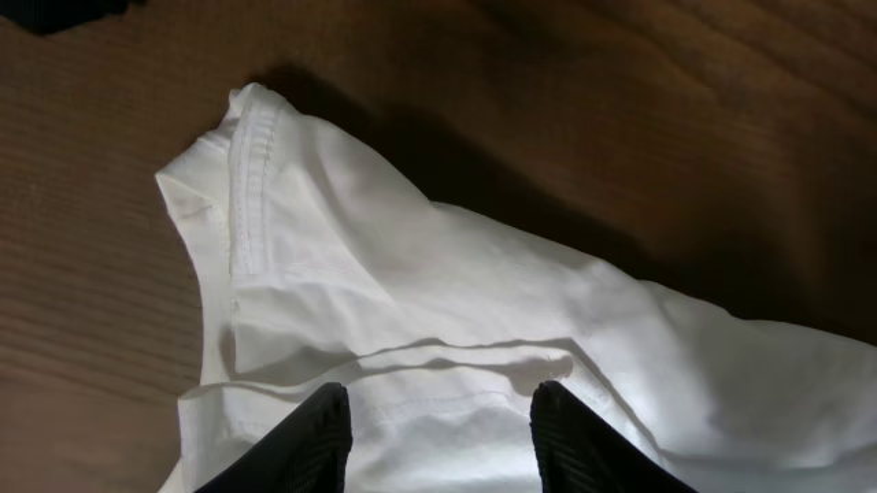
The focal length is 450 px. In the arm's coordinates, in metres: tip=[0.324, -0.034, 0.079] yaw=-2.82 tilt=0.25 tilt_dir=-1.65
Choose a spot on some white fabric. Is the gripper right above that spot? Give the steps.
White fabric: at (376, 292)
Where the gripper would land: (421, 298)
Gap right in the picture ≈ -0.016 m
Gap up in the picture ≈ 0.002 m
Picture right, in the arm's axes = (cos(yaw), sin(yaw)) = (cos(-2.82), sin(-2.82)) = (-0.949, -0.316)
Picture up, in the arm's axes = (-sin(yaw), cos(yaw)) = (0.316, -0.949)
Move = gap right * picture right + gap up * picture up = -0.016 * (-0.949, -0.316) + 0.002 * (0.316, -0.949) = (0.016, 0.003) m
Target = tip + move = (0.324, -0.034) + (0.016, 0.003) = (0.340, -0.031) m
Distance to move = sqrt(0.016^2 + 0.003^2) = 0.016 m
Lined up (within 0.02 m)? 0.016 < 0.02, so yes
